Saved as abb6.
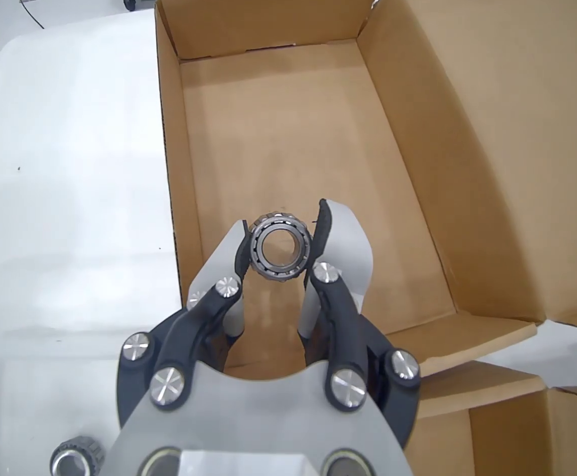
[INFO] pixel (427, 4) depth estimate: 182 mm
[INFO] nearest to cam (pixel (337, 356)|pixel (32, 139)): pixel (337, 356)
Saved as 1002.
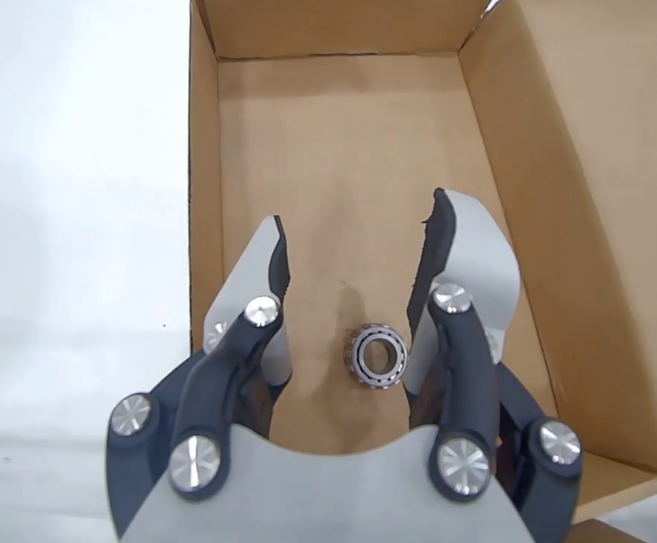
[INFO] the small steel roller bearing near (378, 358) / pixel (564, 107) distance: 187 mm
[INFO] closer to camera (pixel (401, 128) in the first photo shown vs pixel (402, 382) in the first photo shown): pixel (402, 382) in the first photo shown
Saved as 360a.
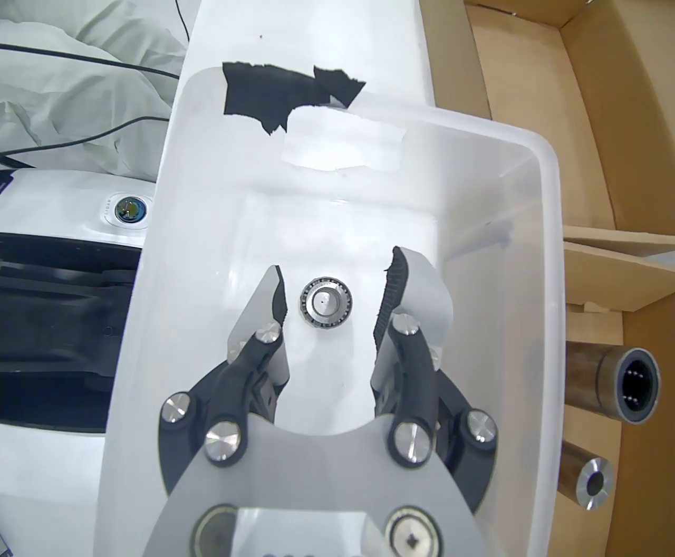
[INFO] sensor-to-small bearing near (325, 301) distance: 193 mm
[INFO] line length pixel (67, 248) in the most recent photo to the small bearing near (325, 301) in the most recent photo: 500 mm
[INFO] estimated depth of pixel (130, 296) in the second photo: 227 mm
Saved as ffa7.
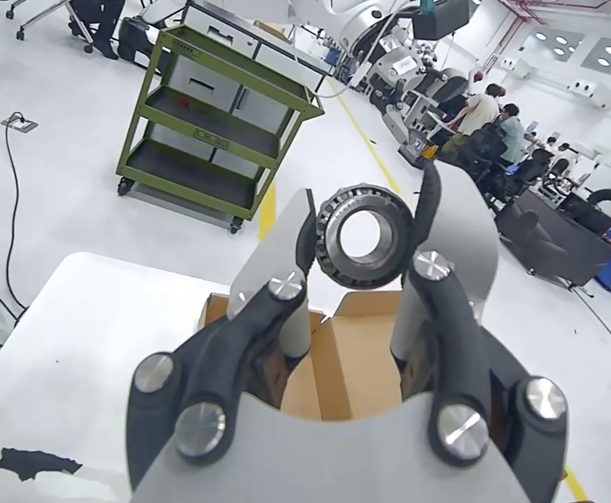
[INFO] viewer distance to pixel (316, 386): 614 mm
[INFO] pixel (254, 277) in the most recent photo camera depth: 95 mm
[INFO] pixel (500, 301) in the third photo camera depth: 145 mm
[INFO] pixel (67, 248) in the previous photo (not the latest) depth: 407 mm
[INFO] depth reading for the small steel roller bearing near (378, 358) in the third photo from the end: 220 mm
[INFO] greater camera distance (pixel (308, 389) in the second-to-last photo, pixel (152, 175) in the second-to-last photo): pixel (152, 175) in the second-to-last photo
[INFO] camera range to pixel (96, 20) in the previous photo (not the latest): 347 mm
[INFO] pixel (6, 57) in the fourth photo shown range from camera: 1982 mm
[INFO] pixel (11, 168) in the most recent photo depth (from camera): 1460 mm
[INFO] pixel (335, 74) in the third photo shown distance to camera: 112 mm
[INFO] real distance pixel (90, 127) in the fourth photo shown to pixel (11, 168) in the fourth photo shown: 541 mm
